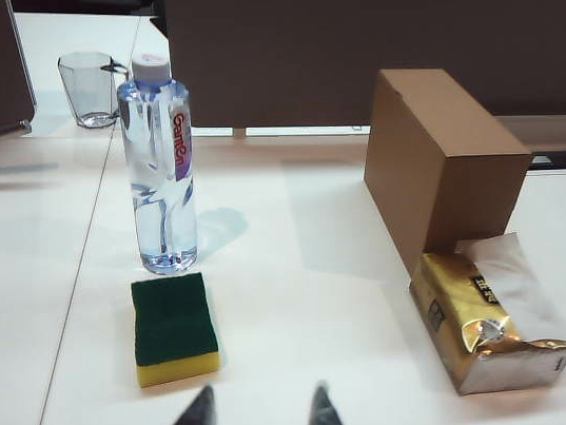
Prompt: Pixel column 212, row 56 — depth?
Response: 72.2 centimetres

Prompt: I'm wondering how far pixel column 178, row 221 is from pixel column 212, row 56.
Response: 32.0 centimetres

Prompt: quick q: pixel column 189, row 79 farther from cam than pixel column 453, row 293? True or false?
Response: True

